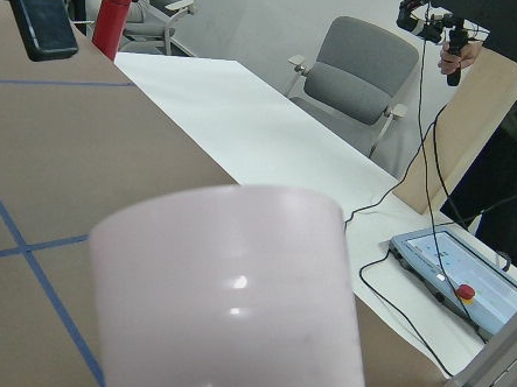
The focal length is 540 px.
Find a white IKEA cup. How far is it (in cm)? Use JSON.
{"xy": [230, 345], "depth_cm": 11.4}
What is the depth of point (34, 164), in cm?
75.9
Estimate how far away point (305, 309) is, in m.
0.120
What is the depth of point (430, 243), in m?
1.134
